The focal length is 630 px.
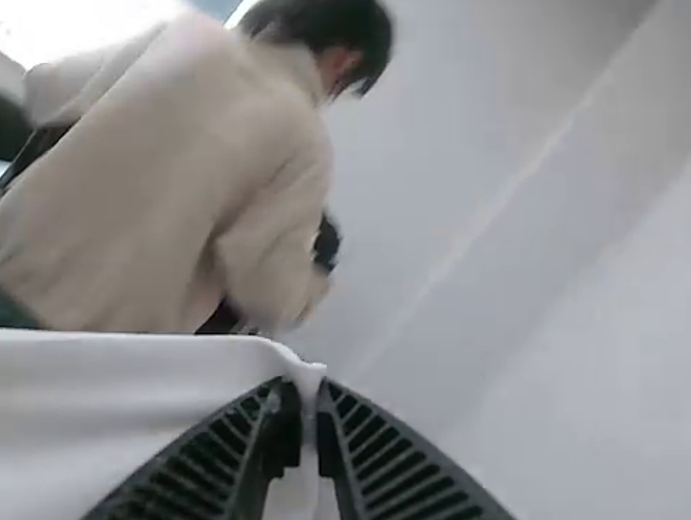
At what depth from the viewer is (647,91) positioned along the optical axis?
4.568ft

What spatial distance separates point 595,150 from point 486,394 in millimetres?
580

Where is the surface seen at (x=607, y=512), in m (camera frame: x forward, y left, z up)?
(0.959, -0.398, -0.383)

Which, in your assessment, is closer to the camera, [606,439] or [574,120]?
[606,439]

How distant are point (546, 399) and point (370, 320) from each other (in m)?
0.424

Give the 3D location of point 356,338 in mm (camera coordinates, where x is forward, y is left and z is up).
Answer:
(1446, -26, -181)

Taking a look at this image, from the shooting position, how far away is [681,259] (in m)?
1.165

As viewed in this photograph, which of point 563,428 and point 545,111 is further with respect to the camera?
point 545,111

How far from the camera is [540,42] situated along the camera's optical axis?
1.495 meters

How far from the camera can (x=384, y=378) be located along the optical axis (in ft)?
4.600

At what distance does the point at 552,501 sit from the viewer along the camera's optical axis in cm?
106.2

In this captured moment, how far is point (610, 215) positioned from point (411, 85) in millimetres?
549

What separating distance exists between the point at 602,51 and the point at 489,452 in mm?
922

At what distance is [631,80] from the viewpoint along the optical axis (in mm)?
1410

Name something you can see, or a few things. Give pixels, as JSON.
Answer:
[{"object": "white shirt", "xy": [57, 428]}]

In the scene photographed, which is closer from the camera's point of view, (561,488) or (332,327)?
(561,488)

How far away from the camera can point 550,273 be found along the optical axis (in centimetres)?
134.7

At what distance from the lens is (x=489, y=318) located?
4.466ft
